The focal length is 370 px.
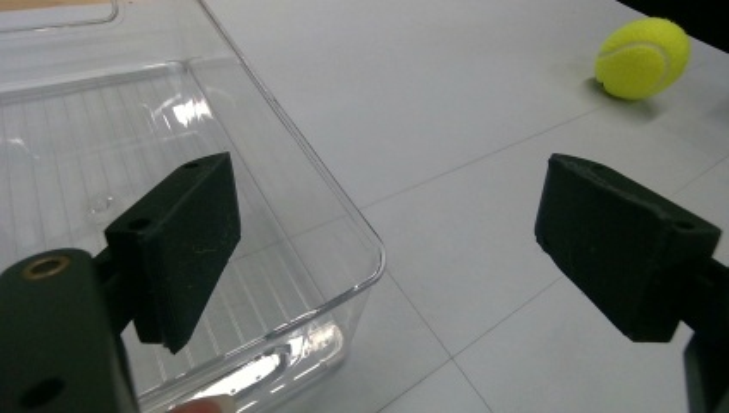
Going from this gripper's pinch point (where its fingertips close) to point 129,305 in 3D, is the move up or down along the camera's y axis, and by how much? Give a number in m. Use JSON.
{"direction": "down", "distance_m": 0.023}

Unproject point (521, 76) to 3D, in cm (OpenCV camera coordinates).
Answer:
(14.7, -12.2, 34.7)

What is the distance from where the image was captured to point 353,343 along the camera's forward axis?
162 mm

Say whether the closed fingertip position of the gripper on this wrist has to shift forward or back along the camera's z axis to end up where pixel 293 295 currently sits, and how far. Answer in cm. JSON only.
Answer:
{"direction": "forward", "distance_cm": 6.3}

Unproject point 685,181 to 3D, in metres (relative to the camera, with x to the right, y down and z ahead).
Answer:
(0.242, -0.019, 0.280)

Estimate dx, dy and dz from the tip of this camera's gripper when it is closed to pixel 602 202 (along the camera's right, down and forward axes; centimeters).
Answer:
(4.5, 0.4, -3.0)

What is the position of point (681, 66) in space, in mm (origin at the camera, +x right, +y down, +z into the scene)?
(262, -116, 306)

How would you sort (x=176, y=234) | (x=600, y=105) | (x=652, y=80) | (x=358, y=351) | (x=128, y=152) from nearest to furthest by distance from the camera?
(x=176, y=234), (x=358, y=351), (x=128, y=152), (x=652, y=80), (x=600, y=105)

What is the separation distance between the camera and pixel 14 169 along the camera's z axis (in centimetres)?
19.1

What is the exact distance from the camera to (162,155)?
21.4 centimetres

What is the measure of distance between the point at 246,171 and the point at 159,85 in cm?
10.6

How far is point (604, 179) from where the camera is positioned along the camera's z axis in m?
0.080

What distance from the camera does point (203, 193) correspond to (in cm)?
8.3

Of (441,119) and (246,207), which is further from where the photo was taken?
(441,119)

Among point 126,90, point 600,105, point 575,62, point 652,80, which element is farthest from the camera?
point 575,62

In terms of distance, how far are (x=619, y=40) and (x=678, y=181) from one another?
13.0 centimetres

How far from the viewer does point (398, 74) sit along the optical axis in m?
0.313

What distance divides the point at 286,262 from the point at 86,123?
156 mm

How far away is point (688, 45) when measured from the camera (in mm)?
306

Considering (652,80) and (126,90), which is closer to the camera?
(126,90)

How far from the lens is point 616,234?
0.247 ft

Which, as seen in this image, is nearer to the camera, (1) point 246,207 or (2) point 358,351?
(2) point 358,351

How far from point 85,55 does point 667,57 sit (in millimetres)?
445

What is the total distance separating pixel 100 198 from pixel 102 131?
0.185ft

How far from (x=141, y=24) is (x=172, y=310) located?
302 mm

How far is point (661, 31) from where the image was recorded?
30.1 centimetres

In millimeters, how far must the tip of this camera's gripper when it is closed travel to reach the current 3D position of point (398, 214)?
107
